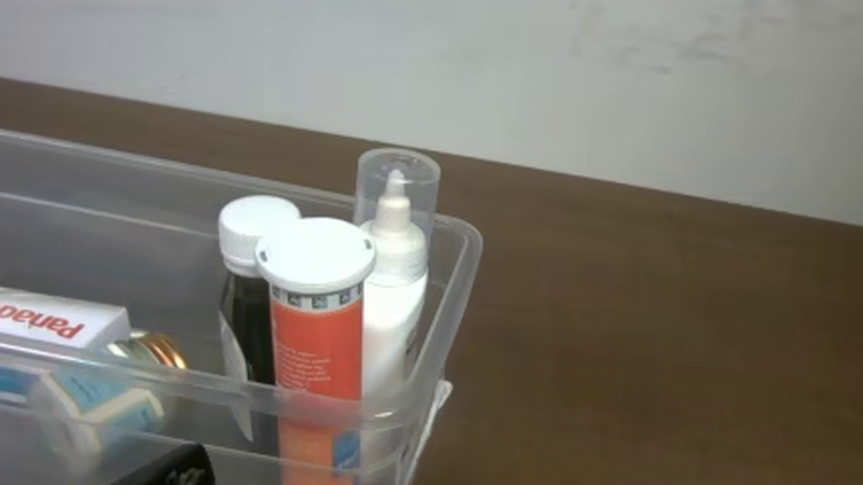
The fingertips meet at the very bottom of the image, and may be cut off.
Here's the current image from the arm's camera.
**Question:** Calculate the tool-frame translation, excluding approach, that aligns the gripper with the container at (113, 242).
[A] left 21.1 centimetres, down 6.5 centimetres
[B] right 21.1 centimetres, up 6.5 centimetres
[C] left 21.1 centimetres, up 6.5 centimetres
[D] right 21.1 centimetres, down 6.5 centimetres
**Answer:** [A]

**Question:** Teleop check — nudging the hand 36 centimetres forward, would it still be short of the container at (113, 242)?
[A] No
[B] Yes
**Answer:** [A]

